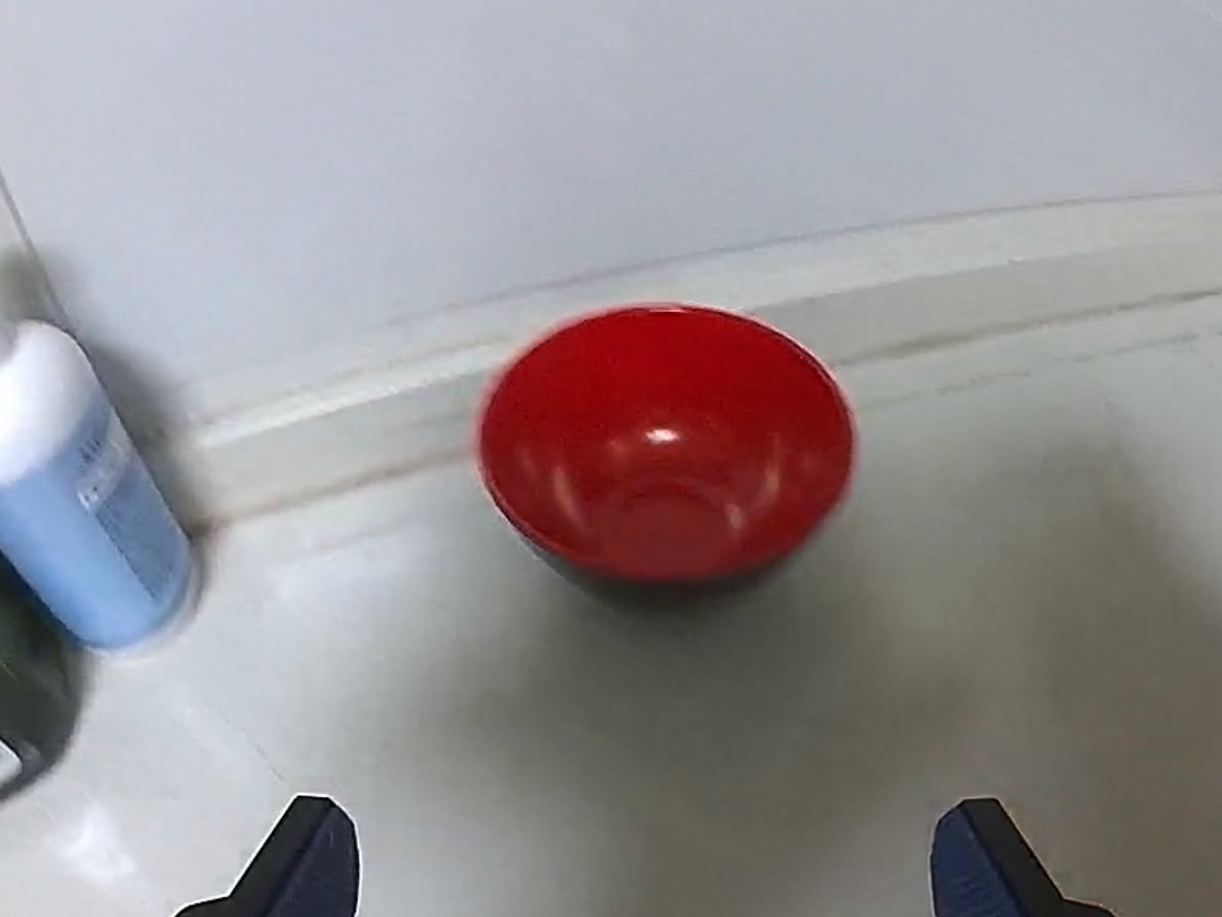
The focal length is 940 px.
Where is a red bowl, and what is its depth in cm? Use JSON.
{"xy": [667, 463], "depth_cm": 34.8}
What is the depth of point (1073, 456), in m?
0.379
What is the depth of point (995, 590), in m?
0.338
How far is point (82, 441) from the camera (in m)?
0.243
